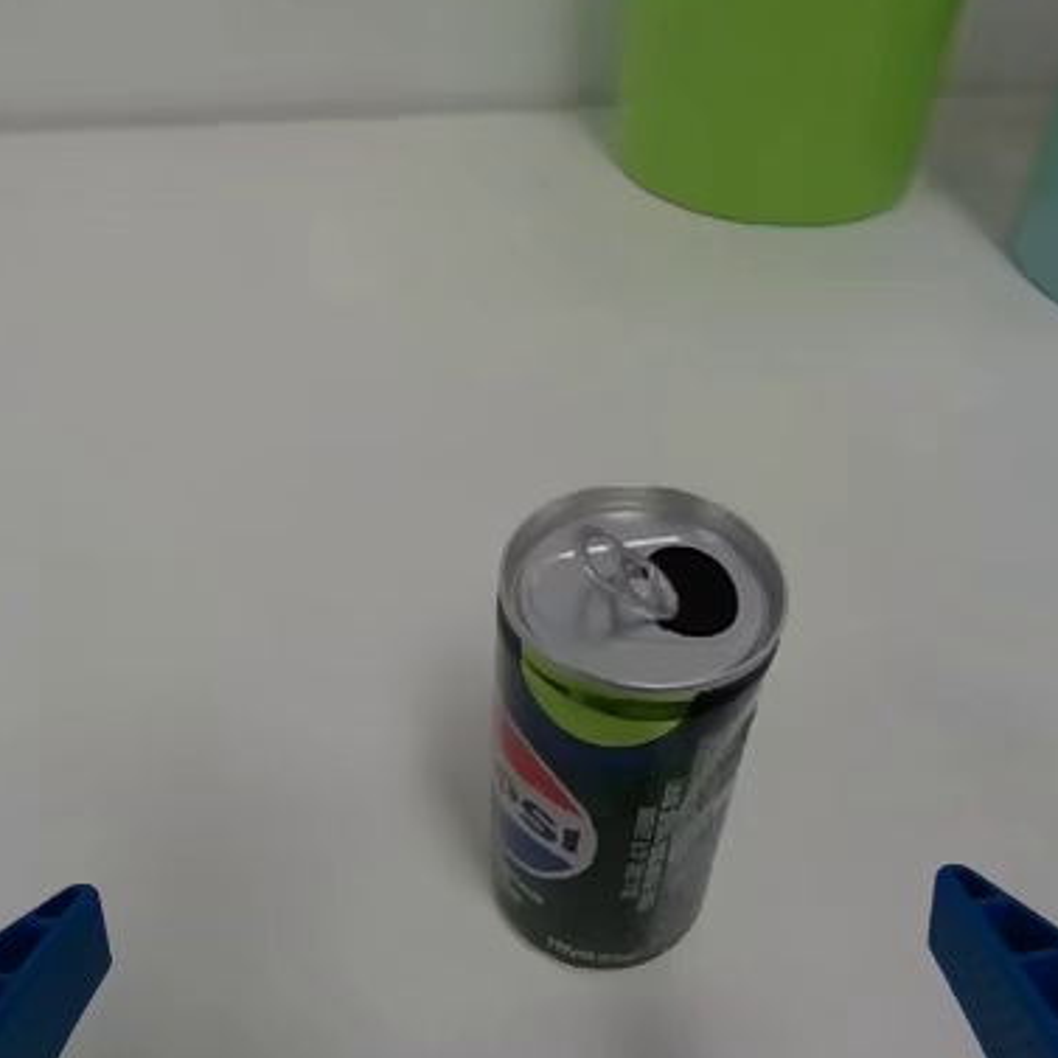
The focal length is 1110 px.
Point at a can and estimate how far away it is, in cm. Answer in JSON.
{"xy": [630, 663], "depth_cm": 18.9}
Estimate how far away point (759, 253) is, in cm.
49.8
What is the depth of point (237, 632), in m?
0.32
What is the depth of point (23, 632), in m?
0.32
